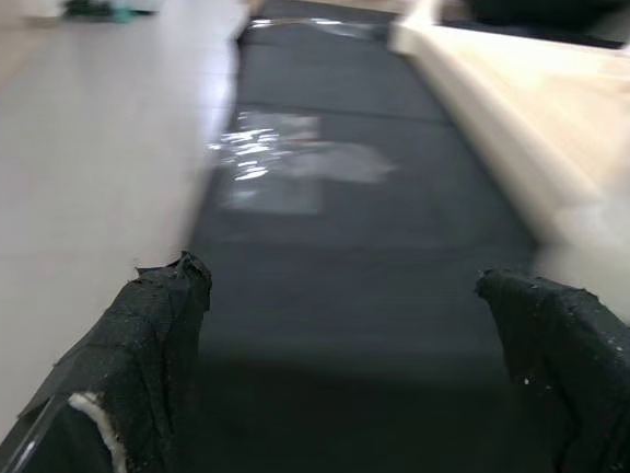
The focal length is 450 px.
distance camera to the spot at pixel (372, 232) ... 25.5 cm
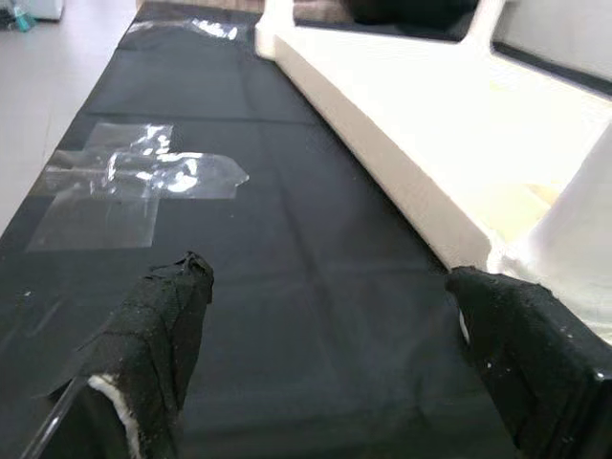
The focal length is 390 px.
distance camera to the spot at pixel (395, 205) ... 24.8 cm
